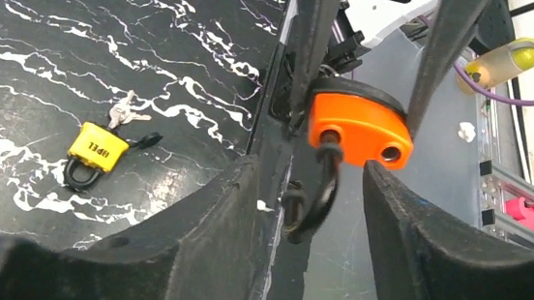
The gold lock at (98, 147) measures 0.045 meters across.
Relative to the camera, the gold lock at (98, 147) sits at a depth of 0.425 meters.
